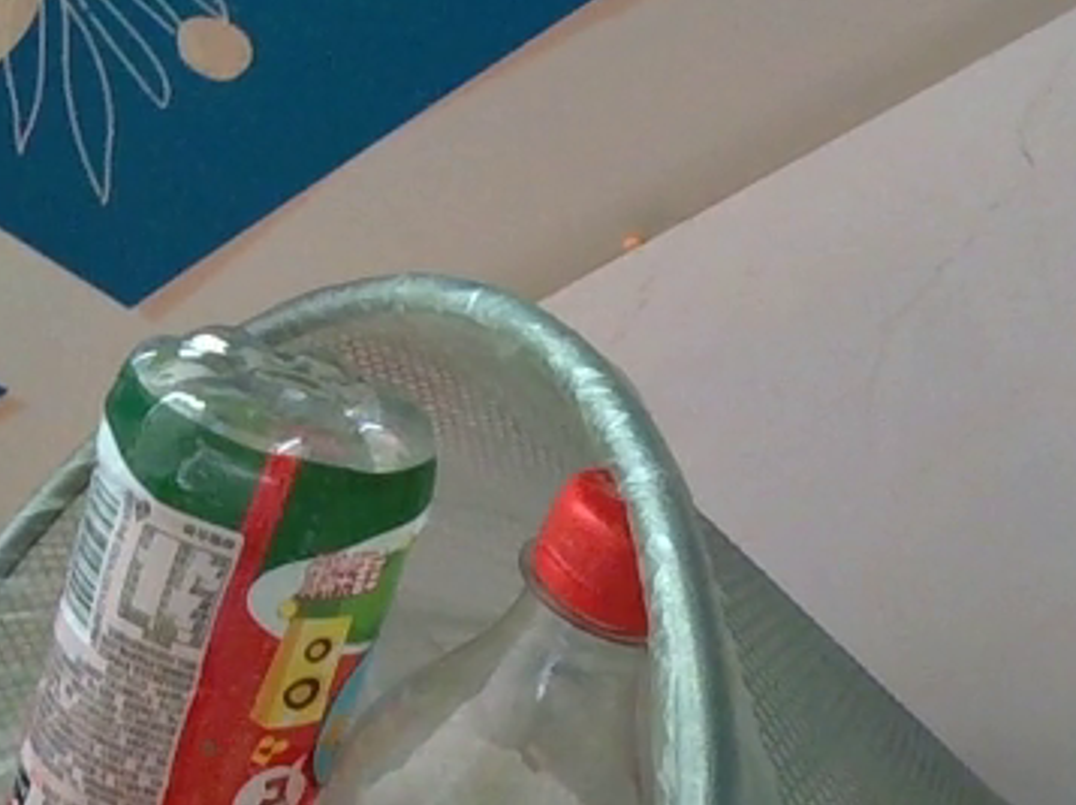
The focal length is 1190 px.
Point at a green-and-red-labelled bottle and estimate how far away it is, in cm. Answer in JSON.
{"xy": [206, 610], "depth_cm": 21.2}
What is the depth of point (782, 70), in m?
0.614
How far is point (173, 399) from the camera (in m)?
0.212
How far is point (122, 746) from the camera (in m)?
0.218
